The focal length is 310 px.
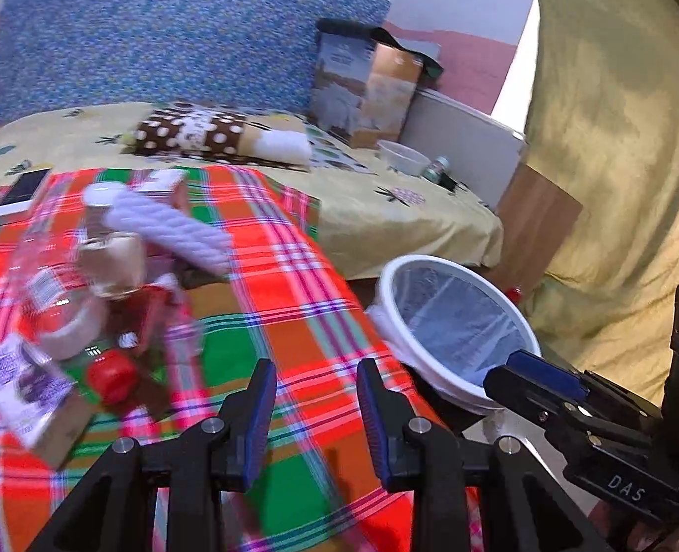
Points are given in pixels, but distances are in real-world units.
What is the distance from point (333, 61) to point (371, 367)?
143.8 cm

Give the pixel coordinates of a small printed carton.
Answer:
(25, 392)

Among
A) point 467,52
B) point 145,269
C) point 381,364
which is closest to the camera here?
point 145,269

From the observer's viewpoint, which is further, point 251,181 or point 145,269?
point 251,181

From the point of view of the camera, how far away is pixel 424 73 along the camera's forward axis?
1192 millimetres

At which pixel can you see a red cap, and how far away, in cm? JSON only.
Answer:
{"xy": [112, 377], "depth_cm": 12.5}

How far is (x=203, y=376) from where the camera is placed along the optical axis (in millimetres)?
184

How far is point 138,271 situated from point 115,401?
84 millimetres

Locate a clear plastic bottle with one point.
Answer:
[50,288]

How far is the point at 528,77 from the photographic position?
33.60 inches

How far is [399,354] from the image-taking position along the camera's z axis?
10.85 inches

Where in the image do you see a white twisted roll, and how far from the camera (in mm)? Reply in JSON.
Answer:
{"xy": [169, 228], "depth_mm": 205}

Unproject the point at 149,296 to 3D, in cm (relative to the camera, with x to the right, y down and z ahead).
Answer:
(-12.3, 1.2, 17.1)

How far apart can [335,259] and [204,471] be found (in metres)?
0.67

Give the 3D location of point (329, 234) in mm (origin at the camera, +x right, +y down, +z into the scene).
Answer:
(-21, -92, 670)

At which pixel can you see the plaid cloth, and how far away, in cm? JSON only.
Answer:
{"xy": [273, 298], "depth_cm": 26.3}

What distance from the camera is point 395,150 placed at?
125.9 centimetres

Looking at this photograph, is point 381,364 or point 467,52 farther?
point 467,52

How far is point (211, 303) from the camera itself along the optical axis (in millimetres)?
234

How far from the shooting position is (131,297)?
165mm

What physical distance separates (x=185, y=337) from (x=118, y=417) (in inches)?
3.16

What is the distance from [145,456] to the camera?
5.9 centimetres
